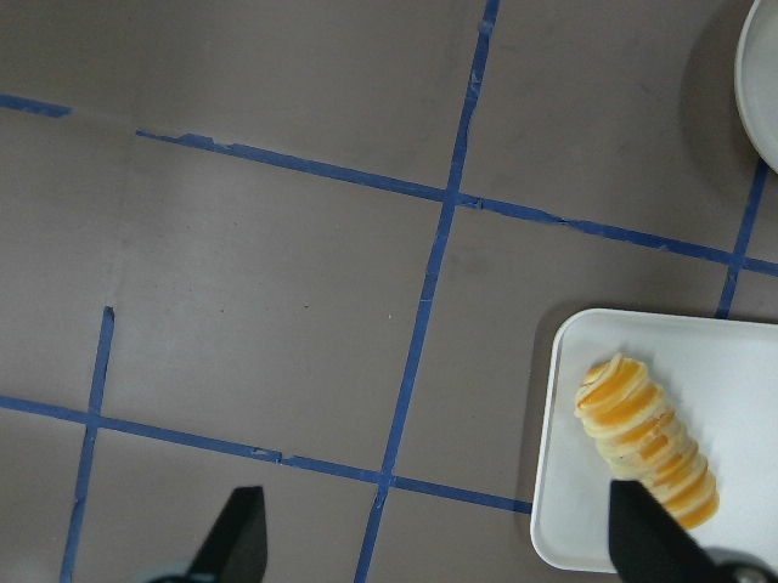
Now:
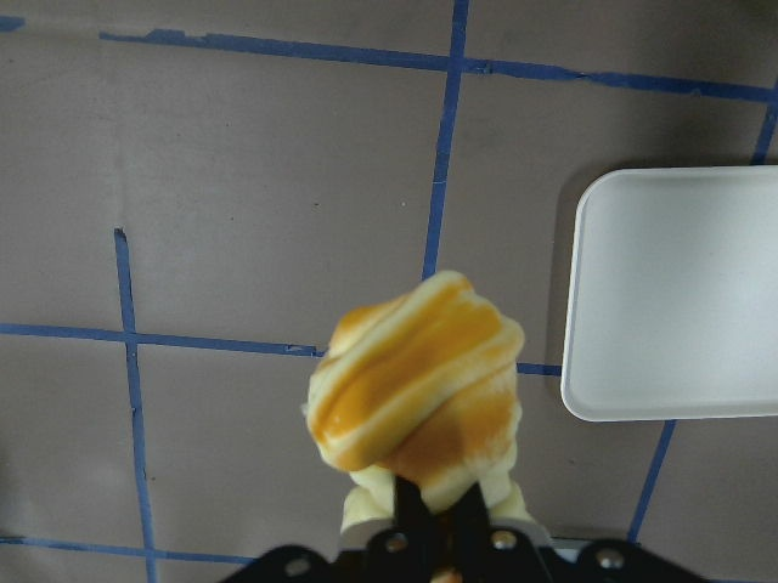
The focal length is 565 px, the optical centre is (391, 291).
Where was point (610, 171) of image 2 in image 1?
[587, 309]
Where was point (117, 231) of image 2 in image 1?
[107, 309]
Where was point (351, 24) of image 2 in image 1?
[363, 153]
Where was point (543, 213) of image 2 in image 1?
[522, 341]
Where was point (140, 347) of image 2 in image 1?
[100, 432]
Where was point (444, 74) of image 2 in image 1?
[440, 204]
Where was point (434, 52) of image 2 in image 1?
[433, 185]
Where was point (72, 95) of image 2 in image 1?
[97, 179]
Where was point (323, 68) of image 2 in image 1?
[332, 186]
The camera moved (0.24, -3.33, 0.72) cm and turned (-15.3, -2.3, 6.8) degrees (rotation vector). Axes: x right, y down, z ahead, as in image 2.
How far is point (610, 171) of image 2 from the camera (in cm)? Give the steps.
Match in image 1: (587, 309)
Lens distortion: small
Without the rotation = (587, 309) rotated by (15.3, 2.3, -6.8) degrees = (612, 129)
Parallax in y = 129 − 171 = -42 px
Pixels from centre = 129 − 291 = -162 px
Depth = (focal length × move down − pixels from centre × move ahead) ÷ parallax = (565 × (-3.33) − (-162) × 0.72) ÷ (-42) = (-1881.45 − (-116.64)) ÷ (-42) = -1764.81 ÷ (-42) = 42.0 cm
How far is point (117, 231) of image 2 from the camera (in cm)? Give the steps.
Match in image 1: (107, 309)
Lens distortion: small
Without the rotation = (107, 309) rotated by (15.3, 2.3, -6.8) degrees = (125, 190)
Parallax in y = 190 − 231 = -41 px
Pixels from centre = 190 − 291 = -101 px
Depth = (focal length × move down − pixels from centre × move ahead) ÷ parallax = (565 × (-3.33) − (-101) × 0.72) ÷ (-41) = (-1881.45 − (-72.72)) ÷ (-41) = -1808.73 ÷ (-41) = 44.1 cm
